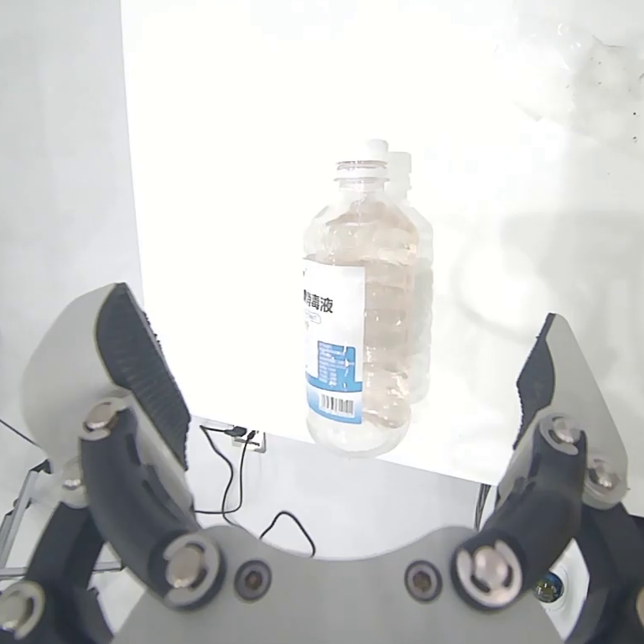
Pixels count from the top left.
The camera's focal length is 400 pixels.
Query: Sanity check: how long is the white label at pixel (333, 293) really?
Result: 87mm
